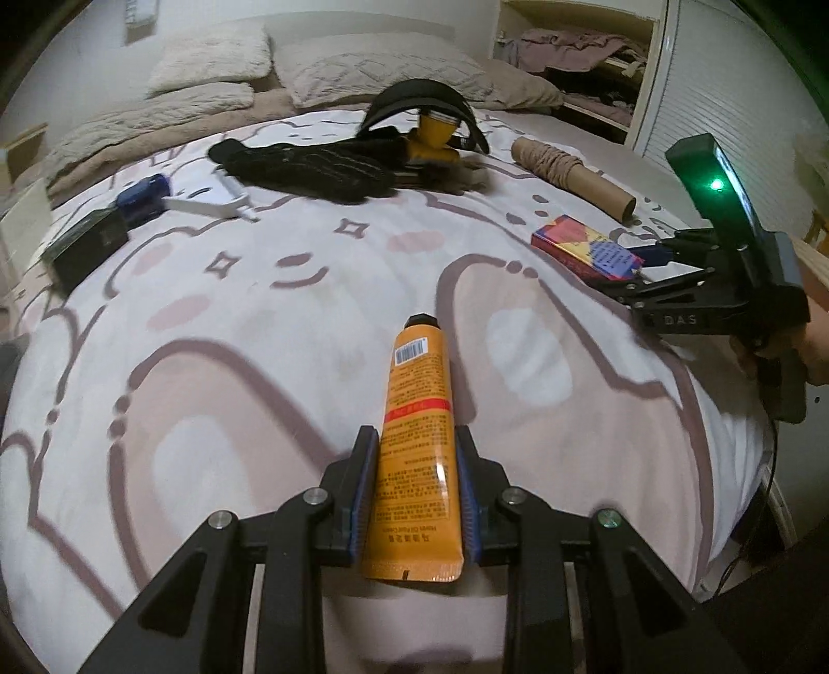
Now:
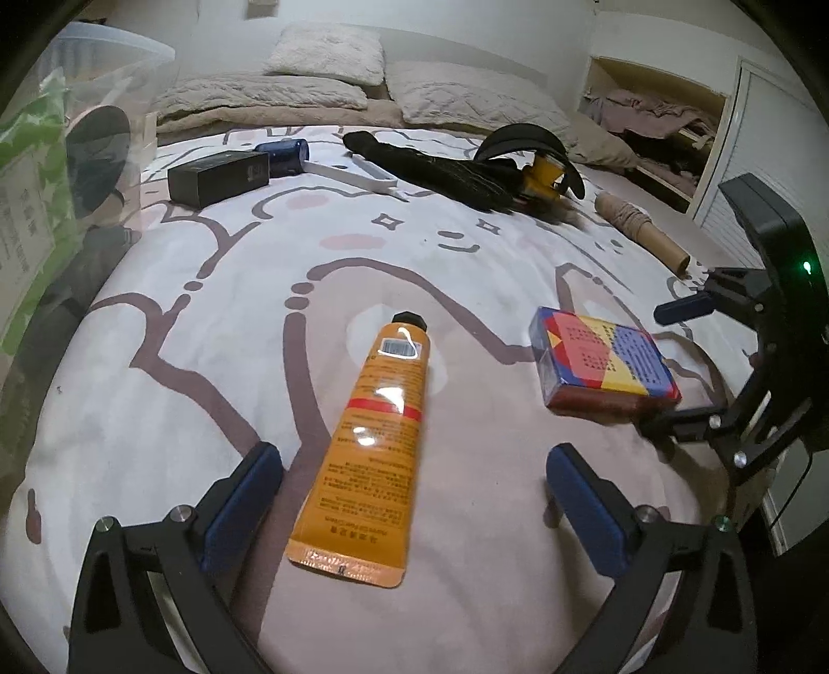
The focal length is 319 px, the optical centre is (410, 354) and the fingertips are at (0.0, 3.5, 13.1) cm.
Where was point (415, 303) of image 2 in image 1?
[221, 402]
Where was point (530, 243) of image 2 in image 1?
[409, 238]
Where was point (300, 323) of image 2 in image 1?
[119, 456]
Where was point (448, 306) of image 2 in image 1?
[265, 395]
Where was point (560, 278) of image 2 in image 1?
[450, 286]
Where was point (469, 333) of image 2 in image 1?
[288, 438]
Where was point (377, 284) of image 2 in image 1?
[185, 381]
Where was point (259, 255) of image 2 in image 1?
[97, 361]
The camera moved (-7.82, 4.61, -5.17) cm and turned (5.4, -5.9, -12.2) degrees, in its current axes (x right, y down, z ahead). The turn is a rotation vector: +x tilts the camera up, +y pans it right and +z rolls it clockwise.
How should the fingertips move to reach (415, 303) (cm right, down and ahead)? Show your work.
Match in image 1: (221, 402)
Lens distortion: too large to triangulate
Depth ≈ 18.2 cm
Right of the camera = (x - centre x) · depth / focal length = (415 - 410) · 18.2 / 319 = 0.3 cm
Down from the camera = (y - centre y) · depth / focal length = (303 - 354) · 18.2 / 319 = -2.9 cm
From the fingertips = (right, down, depth) - fingertips = (0.3, -2.9, 18.2) - (0.0, 3.5, 13.1) = (0.3, -6.4, 5.1) cm
If I closed now, would that point be between the fingertips? no
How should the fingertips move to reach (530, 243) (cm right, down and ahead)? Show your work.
Match in image 1: (409, 238)
Lens distortion: too large to triangulate
Depth ≈ 27.6 cm
Right of the camera ≈ 11.5 cm
Down from the camera ≈ -10.6 cm
From the fingertips = (right, down, depth) - fingertips = (11.5, -10.6, 27.6) - (0.0, 3.5, 13.1) = (11.5, -14.1, 14.5) cm
If I closed now, would that point be between the fingertips? no
